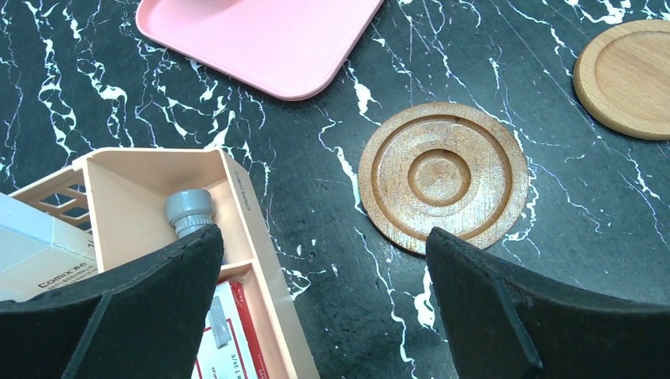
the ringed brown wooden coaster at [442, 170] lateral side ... Right.
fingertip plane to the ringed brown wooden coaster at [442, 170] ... 0.079 m.
